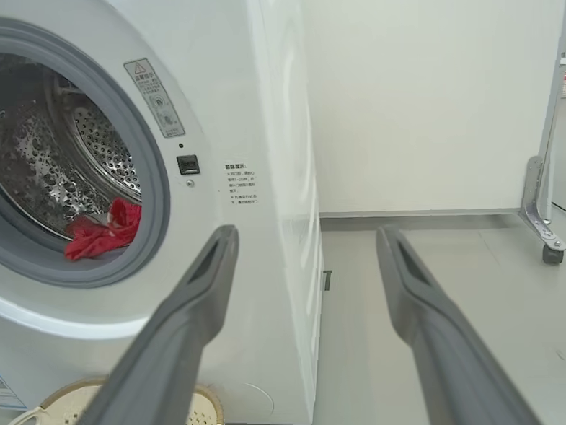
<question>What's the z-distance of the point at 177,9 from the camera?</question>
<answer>12.0 in</answer>
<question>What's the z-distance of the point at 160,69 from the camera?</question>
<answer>13.4 in</answer>
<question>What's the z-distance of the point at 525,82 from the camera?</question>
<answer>32.8 in</answer>
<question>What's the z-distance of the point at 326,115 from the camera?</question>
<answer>37.1 in</answer>
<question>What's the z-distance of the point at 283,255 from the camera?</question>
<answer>15.6 in</answer>
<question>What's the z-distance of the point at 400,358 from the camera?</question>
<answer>26.1 in</answer>
